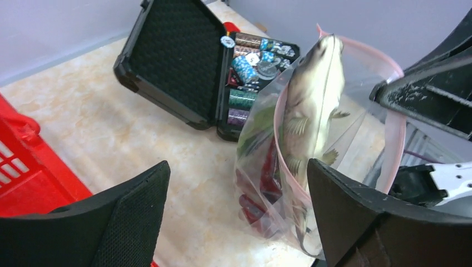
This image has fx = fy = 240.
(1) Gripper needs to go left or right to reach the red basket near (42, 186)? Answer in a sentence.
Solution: In this image, the red basket near (42, 186) sits on the gripper's left.
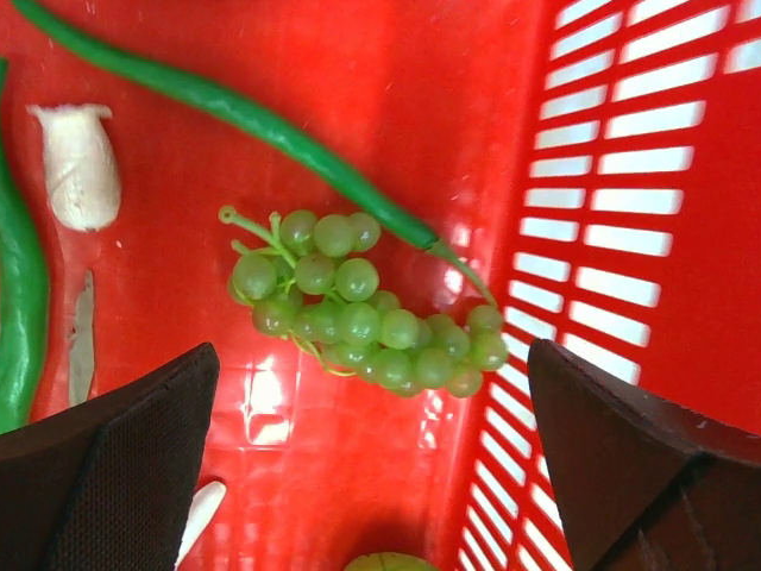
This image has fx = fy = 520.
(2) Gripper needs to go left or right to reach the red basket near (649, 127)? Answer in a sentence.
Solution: In this image, the red basket near (649, 127) sits on the gripper's right.
